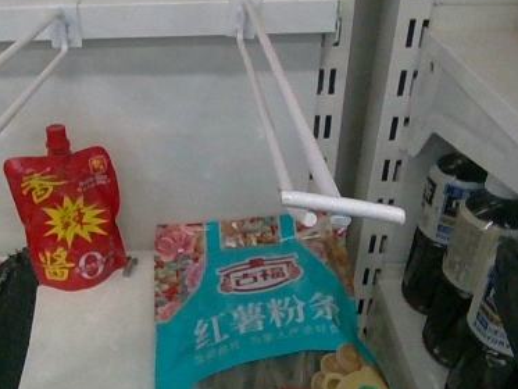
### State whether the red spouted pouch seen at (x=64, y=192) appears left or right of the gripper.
Left.

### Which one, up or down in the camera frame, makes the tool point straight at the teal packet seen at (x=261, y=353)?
Down.

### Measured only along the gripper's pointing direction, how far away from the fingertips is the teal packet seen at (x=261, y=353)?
Roughly 21.8 cm.

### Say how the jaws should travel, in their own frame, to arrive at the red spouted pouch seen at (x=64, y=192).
14.3 cm left / 22.9 cm down / 35.6 cm forward.

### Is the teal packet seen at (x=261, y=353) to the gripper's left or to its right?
Right.

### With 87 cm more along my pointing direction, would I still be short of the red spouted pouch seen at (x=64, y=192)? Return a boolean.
False

